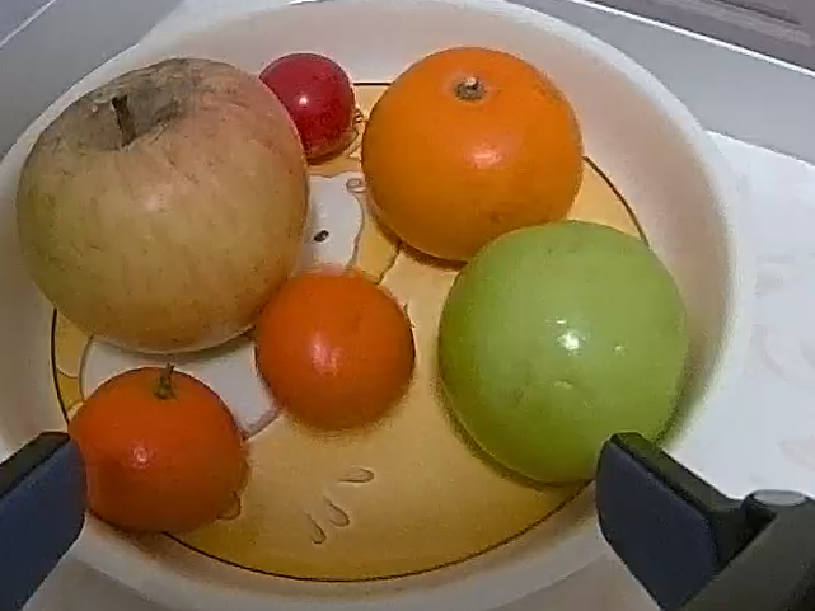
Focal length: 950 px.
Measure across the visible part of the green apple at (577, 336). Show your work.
Physical span ≈ 5.5 cm
Edge pixels: (454, 417), (671, 275)
Apparent span = √((671 - 454)² + (417 - 275)²) = 259 px
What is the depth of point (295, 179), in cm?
21.7
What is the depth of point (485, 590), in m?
0.168
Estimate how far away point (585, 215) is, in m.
0.259
